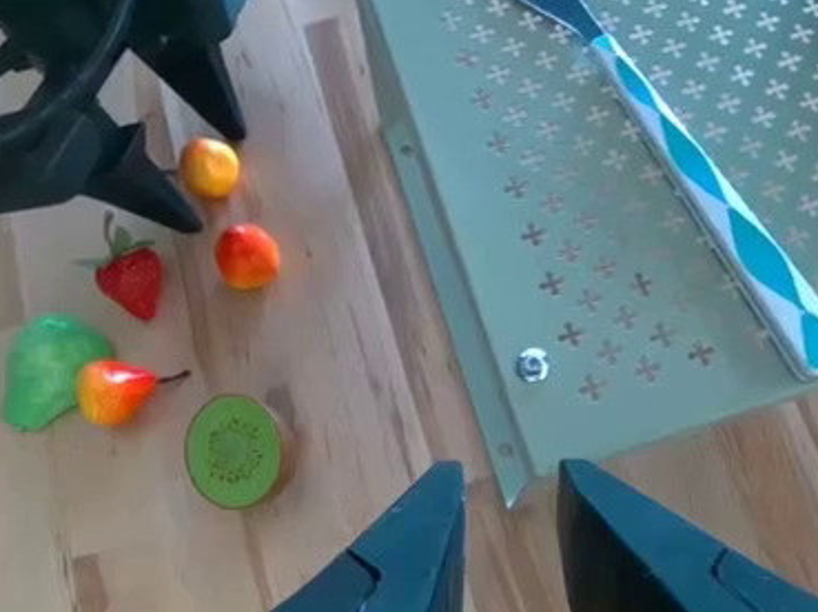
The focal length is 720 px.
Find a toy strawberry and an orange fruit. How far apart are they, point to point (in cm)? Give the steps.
Toy strawberry: pixel (131, 271), depth ≈ 34.6 cm
Orange fruit: pixel (209, 165), depth ≈ 36.4 cm
Difference across the image ≈ 6.5 cm
Depth difference = 36.4 − 34.6 = 1.8 cm
Straight-line distance = √(difference across the image² + depth difference²) = √(6.5² + 1.8²) = 6.7 cm
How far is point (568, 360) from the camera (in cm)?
19.4
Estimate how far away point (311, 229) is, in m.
0.377
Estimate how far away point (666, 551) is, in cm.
7.4
